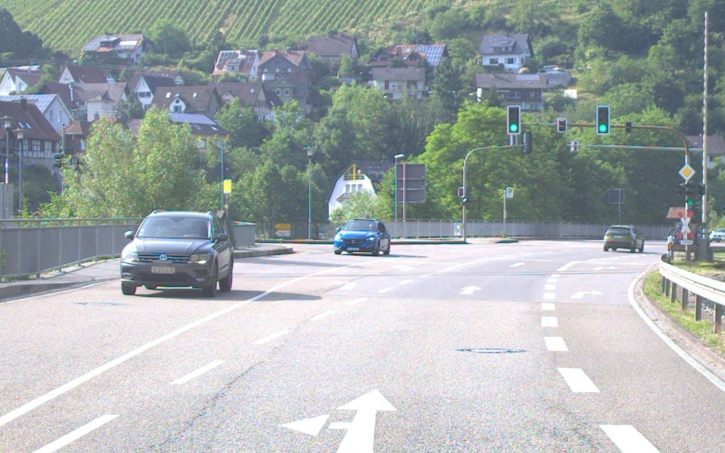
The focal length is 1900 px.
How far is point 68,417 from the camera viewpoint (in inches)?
583

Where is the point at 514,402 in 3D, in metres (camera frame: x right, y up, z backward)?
(1.33, -1.53, -16.52)

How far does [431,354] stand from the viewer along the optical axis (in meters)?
22.6

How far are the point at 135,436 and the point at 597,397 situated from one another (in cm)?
529

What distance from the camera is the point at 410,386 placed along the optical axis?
18174 mm

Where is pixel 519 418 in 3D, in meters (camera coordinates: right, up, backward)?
(1.26, -1.54, -15.21)

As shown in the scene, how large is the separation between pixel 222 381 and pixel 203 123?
4733 cm

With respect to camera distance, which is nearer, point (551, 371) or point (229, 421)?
point (229, 421)

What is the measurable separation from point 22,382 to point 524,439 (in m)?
5.97

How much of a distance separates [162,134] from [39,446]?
5266 cm

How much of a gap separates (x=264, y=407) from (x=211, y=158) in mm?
49538

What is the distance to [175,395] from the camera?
16.8m

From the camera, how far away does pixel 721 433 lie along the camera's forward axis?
14.3m

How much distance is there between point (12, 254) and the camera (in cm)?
4066

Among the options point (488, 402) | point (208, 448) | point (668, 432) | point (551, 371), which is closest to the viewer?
point (208, 448)

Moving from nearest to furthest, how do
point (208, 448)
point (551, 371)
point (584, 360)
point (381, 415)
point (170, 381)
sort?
point (208, 448), point (381, 415), point (170, 381), point (551, 371), point (584, 360)

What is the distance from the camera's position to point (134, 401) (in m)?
16.3

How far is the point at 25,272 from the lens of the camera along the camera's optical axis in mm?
41892

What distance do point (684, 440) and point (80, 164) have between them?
178 feet

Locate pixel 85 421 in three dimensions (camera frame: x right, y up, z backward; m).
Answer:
(-2.11, -1.47, -14.46)

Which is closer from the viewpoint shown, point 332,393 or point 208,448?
point 208,448

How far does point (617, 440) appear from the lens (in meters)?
13.8

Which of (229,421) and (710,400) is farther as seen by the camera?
(710,400)
